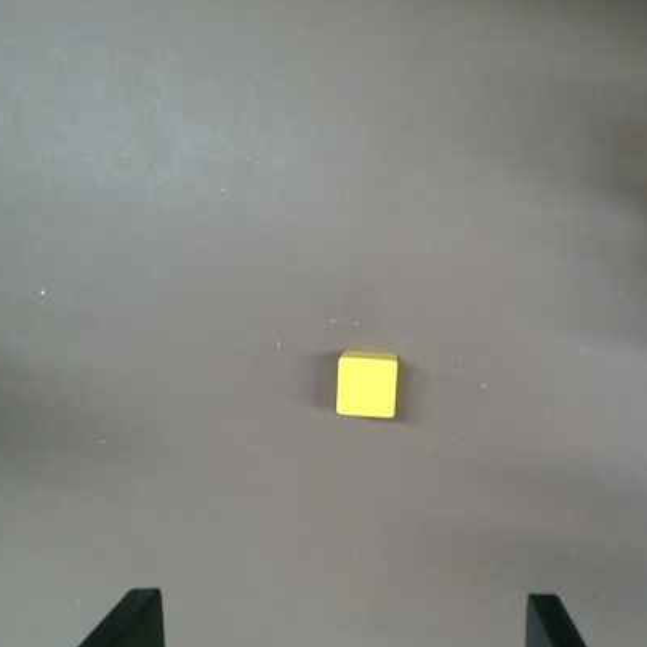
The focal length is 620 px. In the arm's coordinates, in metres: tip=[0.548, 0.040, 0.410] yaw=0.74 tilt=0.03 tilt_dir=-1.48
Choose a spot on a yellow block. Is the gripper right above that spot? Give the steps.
Yellow block: at (367, 373)
Where the gripper would land: (382, 392)
Gap right in the picture ≈ -0.013 m
Gap up in the picture ≈ 0.017 m
Picture right, in the arm's axes = (cos(yaw), sin(yaw)) = (cos(0.74), sin(0.74)) = (0.738, 0.674)
Picture up, in the arm's axes = (-sin(yaw), cos(yaw)) = (-0.674, 0.738)
Move = gap right × picture right + gap up × picture up = -0.013 × (0.738, 0.674) + 0.017 × (-0.674, 0.738) = (-0.021, 0.004) m
New position = tip + move = (0.548, 0.040) + (-0.021, 0.004) = (0.527, 0.044) m
Distance to move = √((-0.021)² + 0.004²) = 0.021 m
Lined up (within 0.02 m)? 0.021 ≥ 0.02, so no
